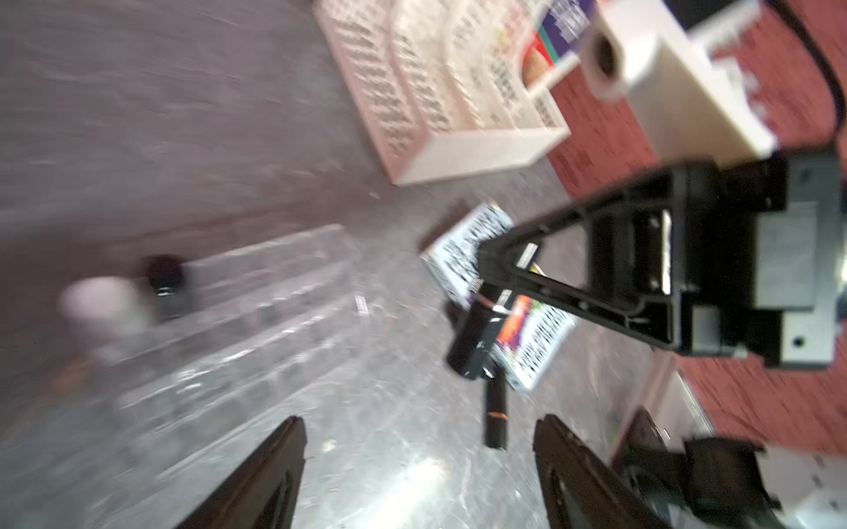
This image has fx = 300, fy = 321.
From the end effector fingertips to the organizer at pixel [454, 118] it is 35.6 centimetres.
